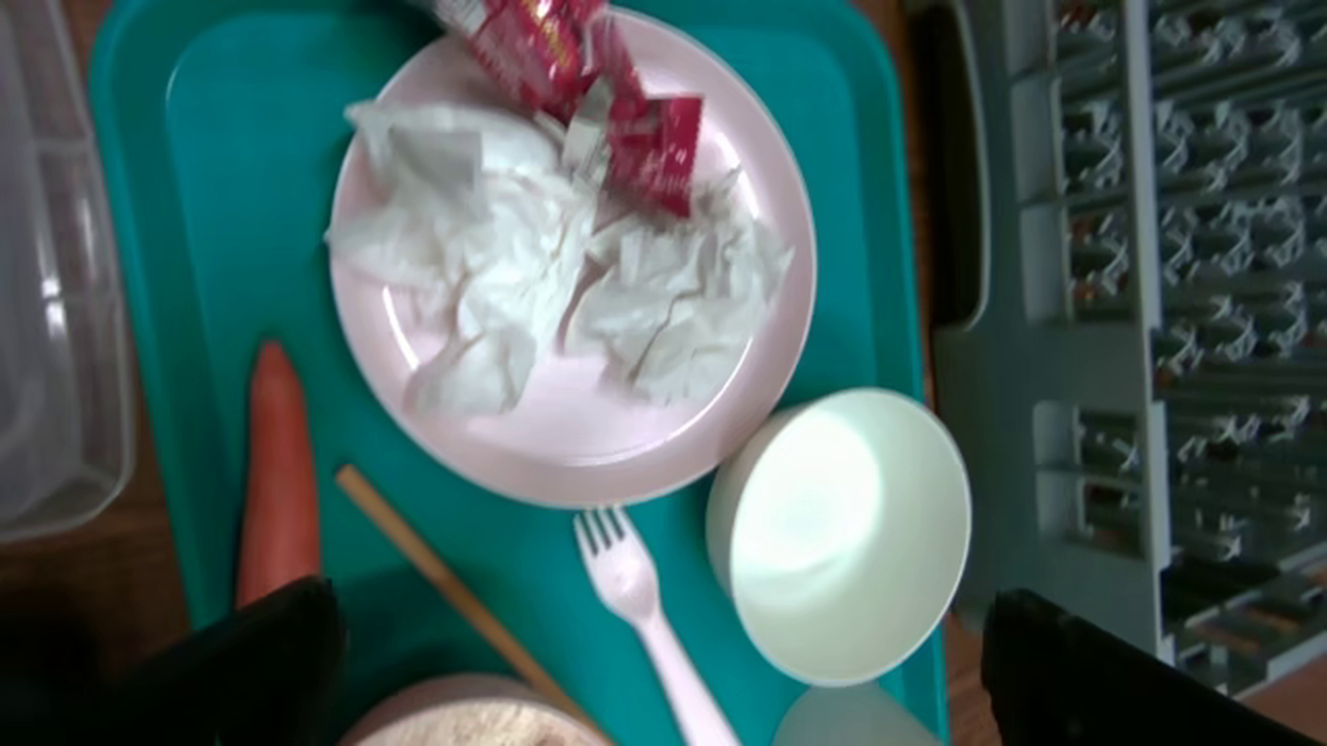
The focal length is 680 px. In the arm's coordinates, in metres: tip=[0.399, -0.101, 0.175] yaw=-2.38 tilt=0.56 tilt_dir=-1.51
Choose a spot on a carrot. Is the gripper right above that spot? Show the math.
Carrot: at (278, 539)
Where the gripper would land: (493, 447)
Gap right in the image ≈ -0.071 m
Gap up in the image ≈ -0.026 m
Image right, in the arm's axes = (cos(yaw), sin(yaw)) = (cos(-2.38), sin(-2.38)) = (-0.724, -0.690)
Image up, in the arm's axes = (-sin(yaw), cos(yaw)) = (0.690, -0.724)
Move = gap right · image right + gap up · image up = -0.071 · (-0.724, -0.690) + (-0.026) · (0.690, -0.724) = (0.033, 0.068) m
Target = tip + move = (0.399, -0.101) + (0.033, 0.068) = (0.432, -0.033) m
Distance to move = √(0.033² + 0.068²) = 0.076 m
Lined up (within 0.02 m)? 0.076 ≥ 0.02, so no
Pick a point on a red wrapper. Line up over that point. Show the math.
Red wrapper: at (546, 42)
Where the gripper would land: (493, 447)
Gap right in the image ≈ 0.011 m
Gap up in the image ≈ 0.136 m
Image right, in the arm's axes = (cos(yaw), sin(yaw)) = (cos(-2.38), sin(-2.38)) = (-0.724, -0.690)
Image up, in the arm's axes = (-sin(yaw), cos(yaw)) = (0.690, -0.724)
Move = gap right · image right + gap up · image up = 0.011 · (-0.724, -0.690) + 0.136 · (0.690, -0.724) = (0.086, -0.106) m
Target = tip + move = (0.399, -0.101) + (0.086, -0.106) = (0.485, -0.207) m
Distance to move = √(0.086² + (-0.106)²) = 0.136 m
Lined up before the move (within 0.02 m)? 0.136 ≥ 0.02, so no
